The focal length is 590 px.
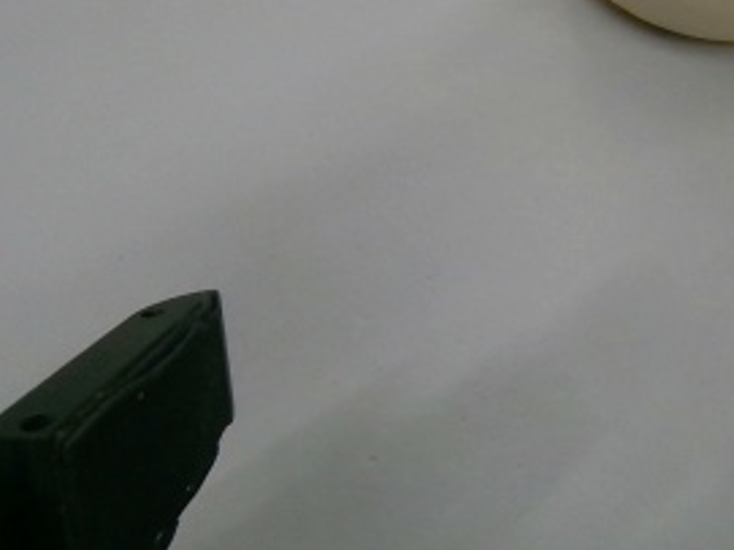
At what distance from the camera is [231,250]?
0.515 feet

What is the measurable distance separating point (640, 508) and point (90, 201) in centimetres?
15.7

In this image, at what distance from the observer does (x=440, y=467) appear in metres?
0.124

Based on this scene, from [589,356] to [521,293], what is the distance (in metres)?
0.022

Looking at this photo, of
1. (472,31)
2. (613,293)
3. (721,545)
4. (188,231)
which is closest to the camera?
(721,545)

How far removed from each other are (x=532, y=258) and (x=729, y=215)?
0.058m

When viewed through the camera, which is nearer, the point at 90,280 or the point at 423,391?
the point at 423,391

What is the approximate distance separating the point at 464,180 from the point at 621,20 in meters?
0.091

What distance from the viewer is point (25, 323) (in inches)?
5.96

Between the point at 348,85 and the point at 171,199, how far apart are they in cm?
6.3

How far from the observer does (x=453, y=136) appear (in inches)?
6.74

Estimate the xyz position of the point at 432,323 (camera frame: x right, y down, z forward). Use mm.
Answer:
(16, 12, 142)

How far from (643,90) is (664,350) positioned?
89mm

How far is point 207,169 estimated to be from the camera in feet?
0.564

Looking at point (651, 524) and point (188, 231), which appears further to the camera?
point (188, 231)

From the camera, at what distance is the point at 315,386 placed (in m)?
0.136

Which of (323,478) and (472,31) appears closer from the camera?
(323,478)

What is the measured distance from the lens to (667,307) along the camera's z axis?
0.138 metres

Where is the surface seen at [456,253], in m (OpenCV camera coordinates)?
(0.023, -0.006, 0.151)

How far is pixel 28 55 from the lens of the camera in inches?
7.95

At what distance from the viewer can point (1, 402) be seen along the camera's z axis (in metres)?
0.141

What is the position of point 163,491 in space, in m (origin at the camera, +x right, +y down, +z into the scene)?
(-0.024, 0.026, 0.073)

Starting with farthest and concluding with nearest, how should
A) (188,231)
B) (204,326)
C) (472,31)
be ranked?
(472,31)
(188,231)
(204,326)
